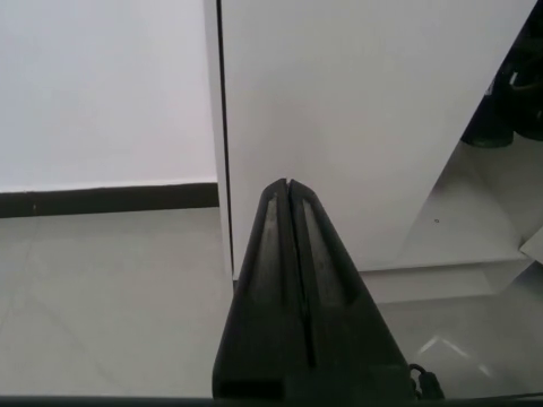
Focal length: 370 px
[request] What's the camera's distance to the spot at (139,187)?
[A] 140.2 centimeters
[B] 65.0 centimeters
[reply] B
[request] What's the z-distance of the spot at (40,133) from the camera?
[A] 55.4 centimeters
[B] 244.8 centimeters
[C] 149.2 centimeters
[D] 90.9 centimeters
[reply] A
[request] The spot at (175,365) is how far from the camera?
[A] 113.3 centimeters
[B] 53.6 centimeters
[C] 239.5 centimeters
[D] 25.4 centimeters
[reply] B
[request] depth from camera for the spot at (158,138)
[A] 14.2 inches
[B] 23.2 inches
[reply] B
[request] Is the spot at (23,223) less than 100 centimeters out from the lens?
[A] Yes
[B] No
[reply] A
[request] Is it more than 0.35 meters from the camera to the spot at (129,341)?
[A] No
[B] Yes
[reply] B
